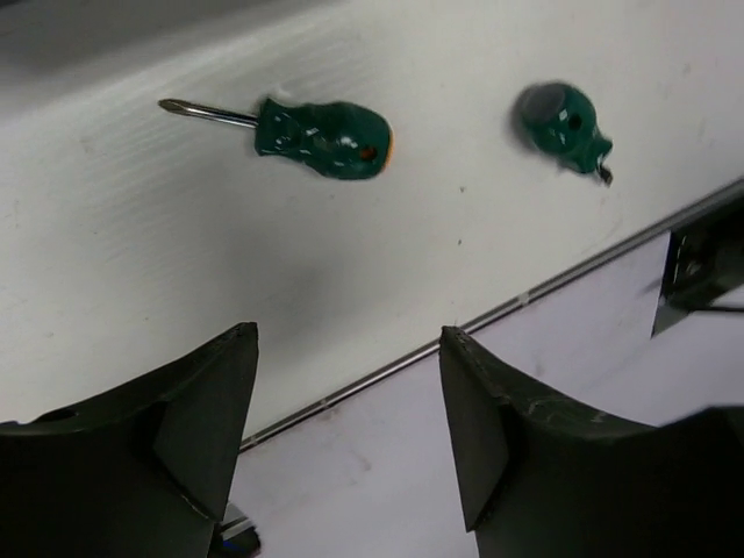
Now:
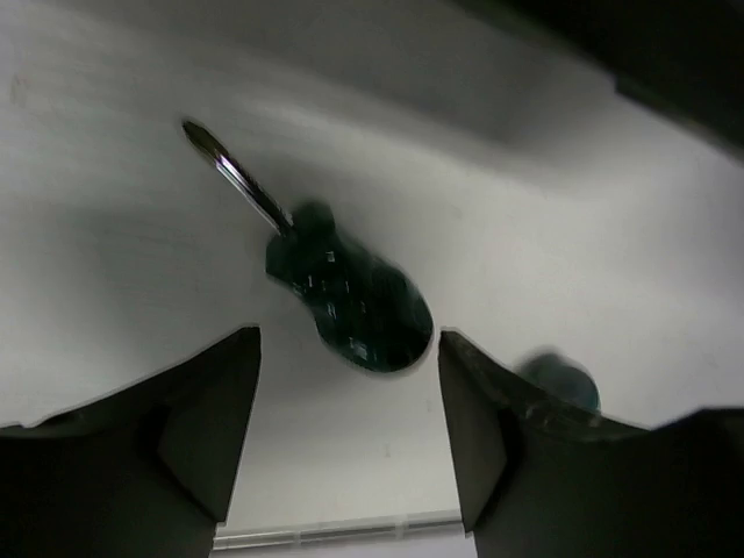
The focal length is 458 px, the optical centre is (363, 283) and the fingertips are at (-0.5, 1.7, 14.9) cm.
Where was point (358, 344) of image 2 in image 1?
[335, 161]
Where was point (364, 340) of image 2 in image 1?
[339, 156]
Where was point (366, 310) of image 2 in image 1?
[325, 139]
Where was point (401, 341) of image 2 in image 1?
[363, 141]
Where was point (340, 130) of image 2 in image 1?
[241, 44]
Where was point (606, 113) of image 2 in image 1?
out of view
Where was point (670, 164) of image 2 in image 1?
out of view
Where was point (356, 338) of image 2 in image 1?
[334, 159]
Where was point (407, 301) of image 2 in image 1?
[349, 115]
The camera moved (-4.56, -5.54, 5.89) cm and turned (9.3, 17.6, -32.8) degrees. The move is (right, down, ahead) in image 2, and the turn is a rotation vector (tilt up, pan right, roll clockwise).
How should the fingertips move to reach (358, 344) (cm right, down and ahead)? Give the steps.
In image 1: (335, 161)
Lens distortion: small
Corrected for the turn = (335, 161) rotated by (-9.3, -17.6, 32.8) degrees = (250, 196)
Shift in y = 196 - 344 = -148 px
Pixels from centre = 196 - 283 = -87 px
Depth = (focal length · move down - pixels from centre · move ahead) / shift = (458 · (-5.54) - (-87) · 5.89) / (-148) = (-2537.32 - (-512.43)) / (-148) = -2024.89 / (-148) = 13.7 cm
Right of the camera = (x - centre x) · depth / focal length = (358 - 363) · 13.7 / 458 = -0.1 cm
Down from the camera = (y - centre y) · depth / focal length = (344 - 283) · 13.7 / 458 = 1.8 cm
Offset = (right, down, depth) - fingertips = (-0.1, 1.8, 13.7) - (-0.5, 1.7, 14.9) = (0.4, 0.1, -1.2) cm
Would the fingertips close on that exact spot? yes
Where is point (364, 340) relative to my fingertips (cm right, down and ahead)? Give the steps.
In image 1: (339, 156)
Lens distortion: small
Corrected for the turn = (339, 156) rotated by (-9.3, -17.6, 32.8) degrees = (257, 194)
Shift in y = 194 - 340 = -146 px
Pixels from centre = 194 - 283 = -89 px
Depth = (focal length · move down - pixels from centre · move ahead) / shift = (458 · (-5.54) - (-89) · 5.89) / (-146) = (-2537.32 - (-524.21)) / (-146) = -2013.11 / (-146) = 13.8 cm
Right of the camera = (x - centre x) · depth / focal length = (364 - 363) · 13.8 / 458 = 0.0 cm
Down from the camera = (y - centre y) · depth / focal length = (340 - 283) · 13.8 / 458 = 1.7 cm
Offset = (right, down, depth) - fingertips = (0.0, 1.7, 13.8) - (-0.5, 1.7, 14.9) = (0.5, 0.0, -1.1) cm
Would the fingertips close on that exact spot? yes
